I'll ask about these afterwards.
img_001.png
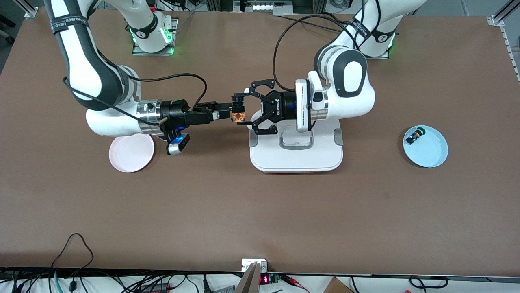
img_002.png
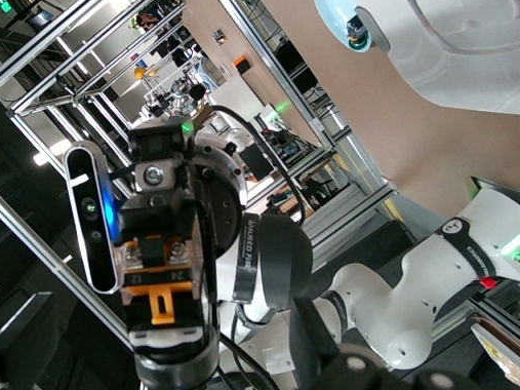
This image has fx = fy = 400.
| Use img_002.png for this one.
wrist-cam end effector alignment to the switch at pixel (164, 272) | Left 6 millimeters; up 8 millimeters |
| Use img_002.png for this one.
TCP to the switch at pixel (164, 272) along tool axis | 16 millimeters |
